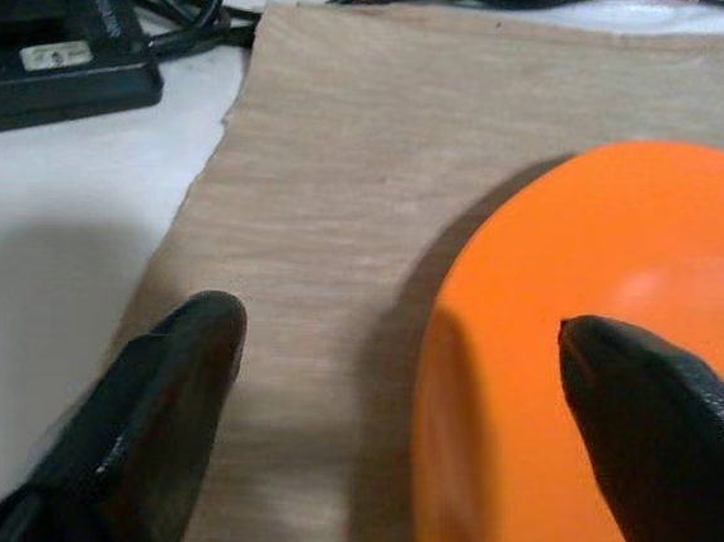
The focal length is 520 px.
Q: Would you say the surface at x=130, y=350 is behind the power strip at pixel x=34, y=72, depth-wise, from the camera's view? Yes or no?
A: no
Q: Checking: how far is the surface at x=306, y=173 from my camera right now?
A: 19.4 cm
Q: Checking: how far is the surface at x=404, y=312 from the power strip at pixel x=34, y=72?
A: 17.1 cm
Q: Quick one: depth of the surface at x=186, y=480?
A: 7.0 cm
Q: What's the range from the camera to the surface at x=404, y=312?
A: 15.4 cm
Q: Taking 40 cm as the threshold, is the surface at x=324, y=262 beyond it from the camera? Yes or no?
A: no
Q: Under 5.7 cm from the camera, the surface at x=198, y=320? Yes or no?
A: no
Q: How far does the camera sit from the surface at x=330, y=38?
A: 25.2 cm
